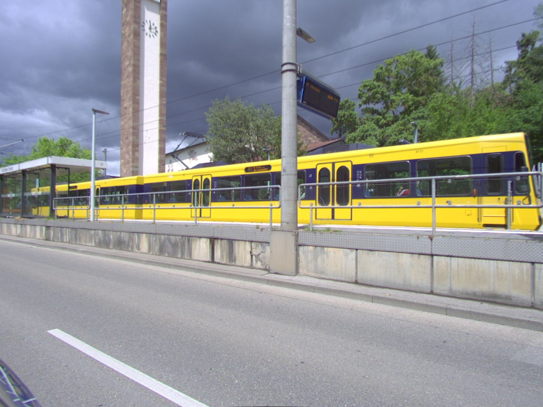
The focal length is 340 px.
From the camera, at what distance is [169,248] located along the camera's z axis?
29.9ft

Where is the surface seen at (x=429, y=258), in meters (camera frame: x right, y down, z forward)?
(2.36, 0.81, 5.09)

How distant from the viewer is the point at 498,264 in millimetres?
4581

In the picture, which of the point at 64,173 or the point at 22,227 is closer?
the point at 22,227

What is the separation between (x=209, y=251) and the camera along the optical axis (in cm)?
810

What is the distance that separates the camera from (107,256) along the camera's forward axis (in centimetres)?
991

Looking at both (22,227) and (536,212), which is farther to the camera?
(22,227)

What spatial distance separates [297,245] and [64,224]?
10.9 m

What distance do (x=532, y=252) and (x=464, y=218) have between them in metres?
5.70

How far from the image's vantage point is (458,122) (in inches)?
707

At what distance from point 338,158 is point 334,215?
203 centimetres

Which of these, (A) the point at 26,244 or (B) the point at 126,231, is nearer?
(B) the point at 126,231

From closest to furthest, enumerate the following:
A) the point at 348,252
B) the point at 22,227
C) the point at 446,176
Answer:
the point at 446,176
the point at 348,252
the point at 22,227

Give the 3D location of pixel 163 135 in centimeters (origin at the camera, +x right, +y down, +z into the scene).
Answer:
(-1376, -839, 4292)

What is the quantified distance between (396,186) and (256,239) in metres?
3.03

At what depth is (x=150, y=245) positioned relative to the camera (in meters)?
9.57

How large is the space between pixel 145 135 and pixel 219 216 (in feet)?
101

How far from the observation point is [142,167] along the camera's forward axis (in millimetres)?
41661

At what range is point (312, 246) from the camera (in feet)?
20.8

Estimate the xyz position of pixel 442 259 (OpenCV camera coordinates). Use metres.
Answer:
(2.51, 0.81, 4.99)

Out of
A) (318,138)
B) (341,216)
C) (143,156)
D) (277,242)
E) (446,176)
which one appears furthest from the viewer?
(318,138)

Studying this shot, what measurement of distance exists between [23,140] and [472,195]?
32146 millimetres

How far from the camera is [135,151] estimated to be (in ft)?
134
